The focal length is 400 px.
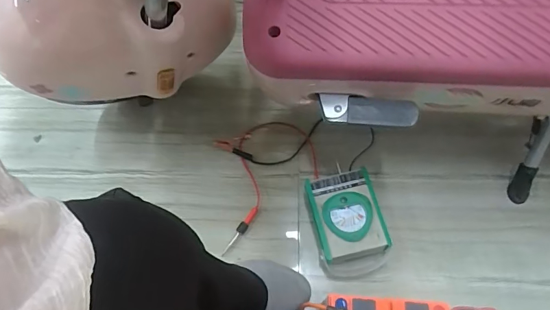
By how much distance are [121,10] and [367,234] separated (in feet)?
1.669

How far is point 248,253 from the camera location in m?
0.754

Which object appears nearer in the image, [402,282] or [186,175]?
[402,282]

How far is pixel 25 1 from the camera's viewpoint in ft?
1.960

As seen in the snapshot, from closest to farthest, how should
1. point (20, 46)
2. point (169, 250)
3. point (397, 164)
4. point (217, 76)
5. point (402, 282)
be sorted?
point (169, 250)
point (20, 46)
point (402, 282)
point (397, 164)
point (217, 76)

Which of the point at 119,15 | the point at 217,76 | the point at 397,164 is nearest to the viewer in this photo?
the point at 119,15

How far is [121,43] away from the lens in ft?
1.841

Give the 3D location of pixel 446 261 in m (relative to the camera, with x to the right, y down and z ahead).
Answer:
(0.315, 0.196, 0.730)

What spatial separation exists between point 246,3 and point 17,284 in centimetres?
46.8

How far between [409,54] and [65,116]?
780 millimetres

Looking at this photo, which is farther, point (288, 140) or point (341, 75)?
point (288, 140)

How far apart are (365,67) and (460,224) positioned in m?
0.418

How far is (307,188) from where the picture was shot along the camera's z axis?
0.732 m

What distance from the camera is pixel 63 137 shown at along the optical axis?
2.985 feet

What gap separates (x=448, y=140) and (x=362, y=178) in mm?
255

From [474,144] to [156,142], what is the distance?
68.9cm

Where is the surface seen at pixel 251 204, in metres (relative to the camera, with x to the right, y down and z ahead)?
(-0.047, 0.098, 0.793)

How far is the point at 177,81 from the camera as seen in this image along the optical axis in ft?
2.280

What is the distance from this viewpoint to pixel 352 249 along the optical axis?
0.678m

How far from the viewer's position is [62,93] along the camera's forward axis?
2.207 ft

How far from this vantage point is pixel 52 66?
0.629 meters

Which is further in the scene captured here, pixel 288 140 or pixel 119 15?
pixel 288 140

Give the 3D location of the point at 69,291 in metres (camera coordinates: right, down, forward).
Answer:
(-0.093, 0.062, 0.180)
